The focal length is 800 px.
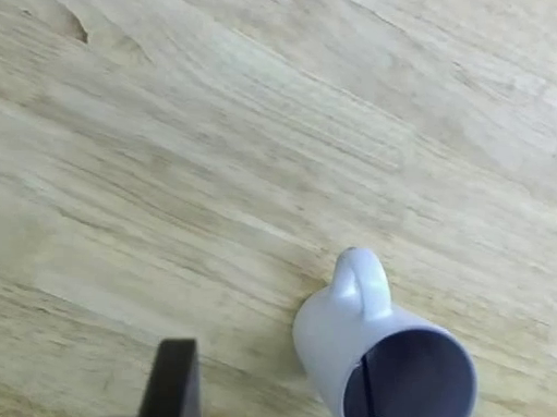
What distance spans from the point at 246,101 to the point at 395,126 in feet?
0.342

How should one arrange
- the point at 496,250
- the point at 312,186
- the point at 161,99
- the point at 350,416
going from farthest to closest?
the point at 496,250
the point at 312,186
the point at 161,99
the point at 350,416

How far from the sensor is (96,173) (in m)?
0.506

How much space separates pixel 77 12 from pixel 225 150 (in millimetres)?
122

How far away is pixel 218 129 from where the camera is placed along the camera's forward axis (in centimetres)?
52.1

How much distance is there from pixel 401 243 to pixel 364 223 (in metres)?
0.032

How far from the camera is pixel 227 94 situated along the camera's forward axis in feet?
1.703

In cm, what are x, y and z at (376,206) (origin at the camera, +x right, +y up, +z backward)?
(6.8, 0.1, -55.7)

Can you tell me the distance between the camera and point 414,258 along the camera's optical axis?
0.571 metres

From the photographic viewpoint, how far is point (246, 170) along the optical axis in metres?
0.530

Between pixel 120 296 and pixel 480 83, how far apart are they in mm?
285

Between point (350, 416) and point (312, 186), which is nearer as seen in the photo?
point (350, 416)

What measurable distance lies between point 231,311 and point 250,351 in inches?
1.27

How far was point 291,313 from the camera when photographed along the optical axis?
0.554 meters

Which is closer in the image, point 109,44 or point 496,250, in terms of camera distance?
point 109,44

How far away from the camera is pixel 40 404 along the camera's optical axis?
520mm

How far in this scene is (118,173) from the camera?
0.510 metres

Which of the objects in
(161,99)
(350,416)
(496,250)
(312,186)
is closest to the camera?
(350,416)

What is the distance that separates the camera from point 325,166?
54.3cm

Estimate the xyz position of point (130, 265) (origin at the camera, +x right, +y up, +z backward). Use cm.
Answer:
(-9.7, -3.7, -52.0)

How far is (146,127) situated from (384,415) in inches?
9.31

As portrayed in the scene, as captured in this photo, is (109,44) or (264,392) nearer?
(109,44)

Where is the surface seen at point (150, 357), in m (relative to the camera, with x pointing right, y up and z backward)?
(-0.086, -0.101, -0.534)
